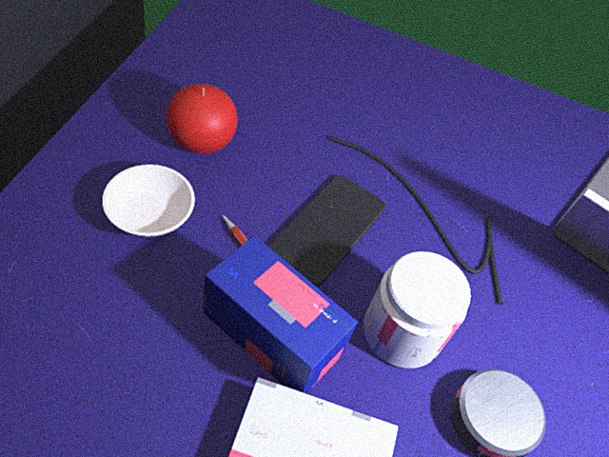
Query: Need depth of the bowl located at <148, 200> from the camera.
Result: 72.2cm
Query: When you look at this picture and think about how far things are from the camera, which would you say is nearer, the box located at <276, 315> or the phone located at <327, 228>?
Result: the box
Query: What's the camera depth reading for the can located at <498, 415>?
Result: 60.2cm
